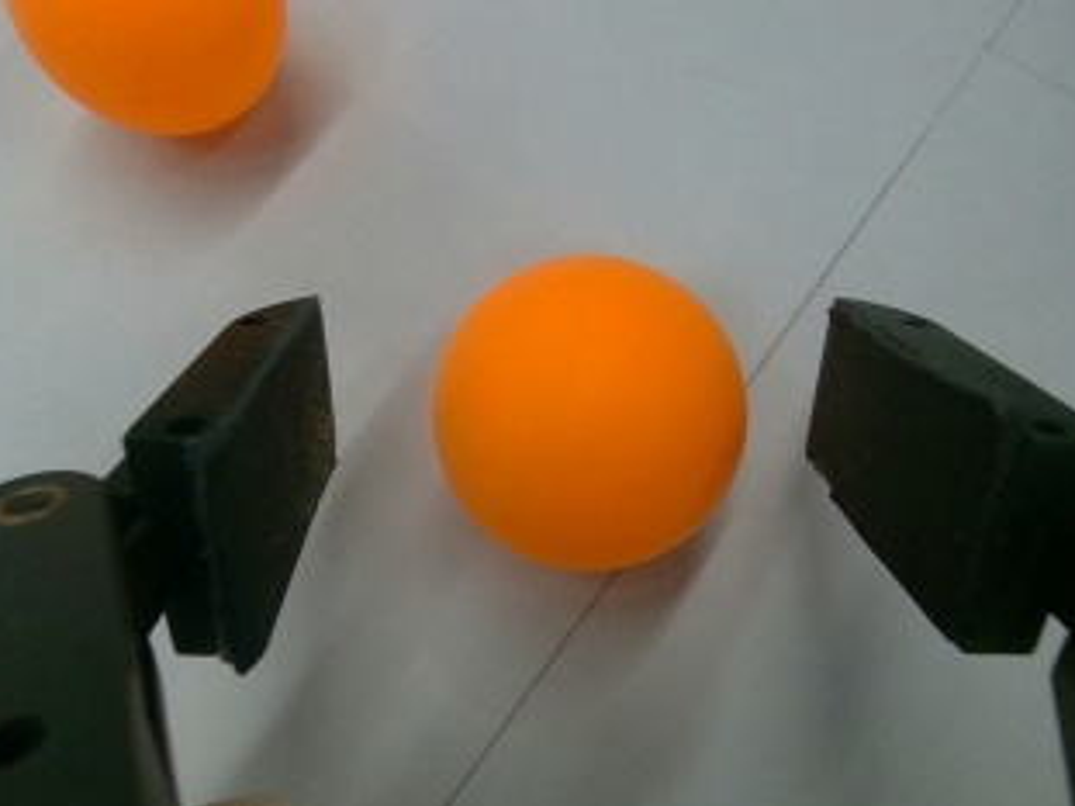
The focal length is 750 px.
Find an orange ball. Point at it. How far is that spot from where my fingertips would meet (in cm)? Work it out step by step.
Where the fingertips would meet: at (558, 382), depth ≈ 10.8 cm
Orange ball: at (589, 389), depth ≈ 8.1 cm
Ahead = object depth − fingertip depth = 8.1 − 10.8 = -2.7 cm
Right of the fingertips ≈ 0.2 cm
Down from the fingertips ≈ 0.2 cm
Total distance = √(ahead² + right² + down²) = √((-2.7)² + 0.2² + 0.2²) = 2.7 cm
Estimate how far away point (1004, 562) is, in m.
0.073
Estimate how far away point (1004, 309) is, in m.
0.127
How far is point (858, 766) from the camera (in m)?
0.106
